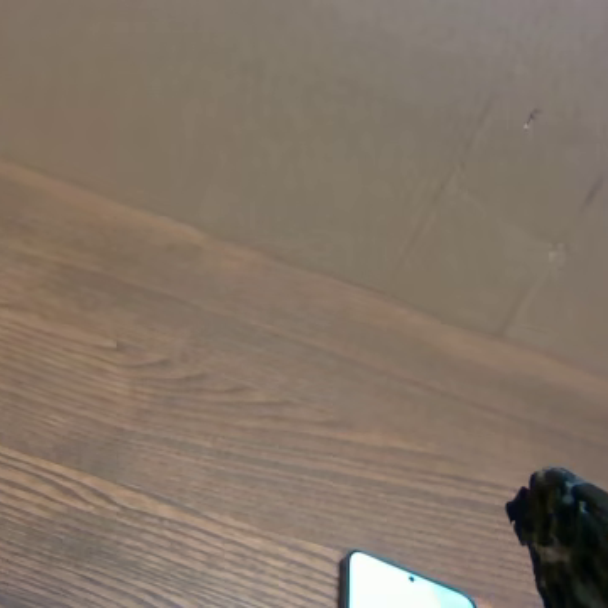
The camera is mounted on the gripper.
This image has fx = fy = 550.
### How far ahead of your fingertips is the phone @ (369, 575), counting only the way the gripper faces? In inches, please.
5.3 inches.

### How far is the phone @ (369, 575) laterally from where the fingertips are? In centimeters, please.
Right 7.9 centimeters.

